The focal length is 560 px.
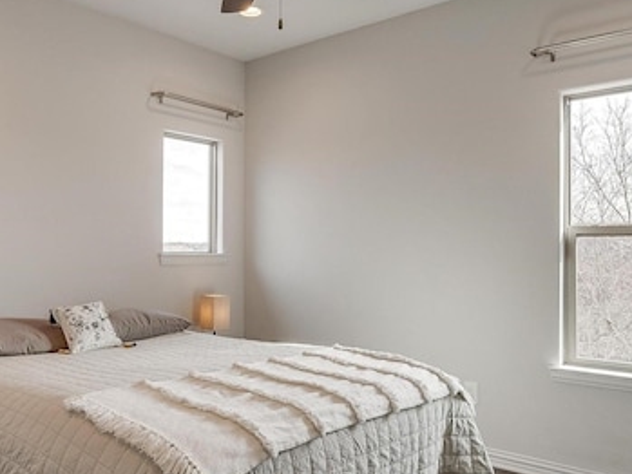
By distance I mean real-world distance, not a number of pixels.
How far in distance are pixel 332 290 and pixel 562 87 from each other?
1.91 metres

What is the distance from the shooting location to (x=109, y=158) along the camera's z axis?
3.67 metres

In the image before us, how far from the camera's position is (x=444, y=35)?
377 cm

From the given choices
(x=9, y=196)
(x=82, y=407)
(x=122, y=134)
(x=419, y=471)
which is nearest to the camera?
(x=82, y=407)

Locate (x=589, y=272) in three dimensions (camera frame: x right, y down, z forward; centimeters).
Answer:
(149, 21, 334)

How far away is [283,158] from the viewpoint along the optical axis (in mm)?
4491

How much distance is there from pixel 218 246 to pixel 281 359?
219cm

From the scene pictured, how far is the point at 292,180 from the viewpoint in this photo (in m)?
4.43

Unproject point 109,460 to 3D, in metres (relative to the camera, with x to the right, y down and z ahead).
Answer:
(-0.57, 0.62, 1.46)

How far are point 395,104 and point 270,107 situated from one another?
1.10m

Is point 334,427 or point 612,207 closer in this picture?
point 334,427

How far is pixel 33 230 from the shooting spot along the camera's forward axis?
3.21m

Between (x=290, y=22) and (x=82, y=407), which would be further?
(x=290, y=22)

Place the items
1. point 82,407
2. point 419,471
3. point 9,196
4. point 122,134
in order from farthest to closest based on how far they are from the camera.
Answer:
1. point 122,134
2. point 9,196
3. point 419,471
4. point 82,407

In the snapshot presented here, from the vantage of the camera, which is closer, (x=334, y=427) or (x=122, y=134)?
(x=334, y=427)

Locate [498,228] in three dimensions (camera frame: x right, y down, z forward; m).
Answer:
(1.06, -0.04, 3.52)

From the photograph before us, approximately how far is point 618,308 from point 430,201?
1208 millimetres

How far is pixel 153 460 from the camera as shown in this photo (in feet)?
4.59

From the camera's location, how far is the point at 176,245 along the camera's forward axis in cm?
421

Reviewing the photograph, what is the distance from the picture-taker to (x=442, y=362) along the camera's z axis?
3664mm

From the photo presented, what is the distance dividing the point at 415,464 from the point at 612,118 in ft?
7.41

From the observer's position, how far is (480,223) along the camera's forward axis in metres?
3.58

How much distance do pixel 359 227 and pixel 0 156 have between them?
2365mm
